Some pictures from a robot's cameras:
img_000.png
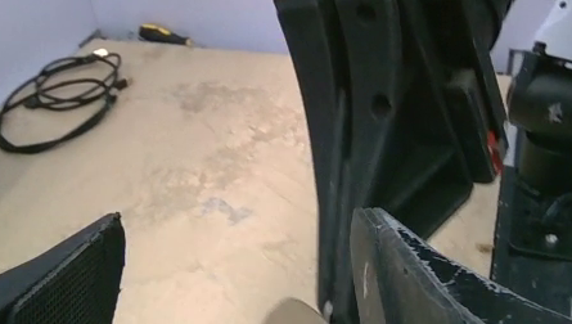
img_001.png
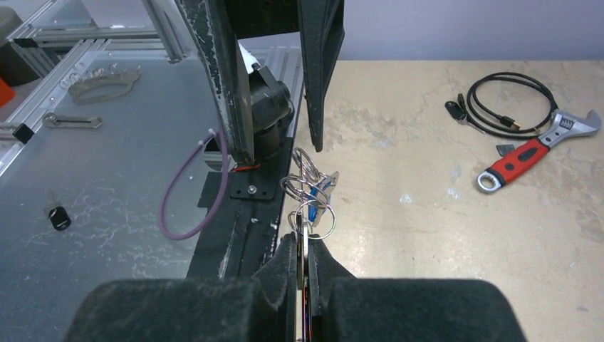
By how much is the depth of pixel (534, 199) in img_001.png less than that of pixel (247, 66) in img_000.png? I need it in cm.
40.1 centimetres
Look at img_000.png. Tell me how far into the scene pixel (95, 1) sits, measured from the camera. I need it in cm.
100.9 centimetres
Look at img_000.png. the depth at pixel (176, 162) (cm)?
65.9 centimetres
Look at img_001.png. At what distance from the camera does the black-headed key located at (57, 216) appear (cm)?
47.0 centimetres
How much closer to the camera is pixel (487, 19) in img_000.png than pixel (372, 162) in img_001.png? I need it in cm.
26.1 centimetres
